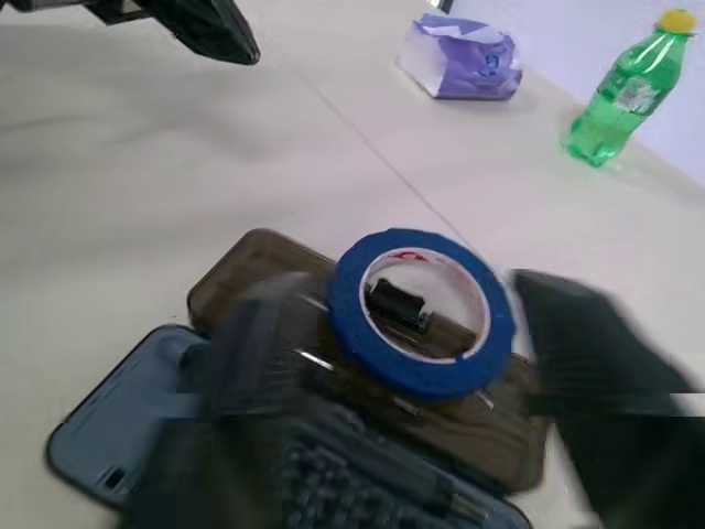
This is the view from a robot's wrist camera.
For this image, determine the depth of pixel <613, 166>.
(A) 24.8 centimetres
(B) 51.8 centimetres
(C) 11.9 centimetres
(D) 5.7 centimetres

B

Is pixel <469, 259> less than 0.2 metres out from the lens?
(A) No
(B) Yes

A

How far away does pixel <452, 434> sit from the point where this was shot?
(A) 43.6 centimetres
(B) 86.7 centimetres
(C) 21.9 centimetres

C

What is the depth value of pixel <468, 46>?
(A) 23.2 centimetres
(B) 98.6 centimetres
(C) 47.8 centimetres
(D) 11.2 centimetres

C

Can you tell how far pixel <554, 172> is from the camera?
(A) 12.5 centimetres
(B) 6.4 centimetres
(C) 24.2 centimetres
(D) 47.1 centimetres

D

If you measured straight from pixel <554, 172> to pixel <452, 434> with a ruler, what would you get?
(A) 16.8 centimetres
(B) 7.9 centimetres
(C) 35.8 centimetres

C

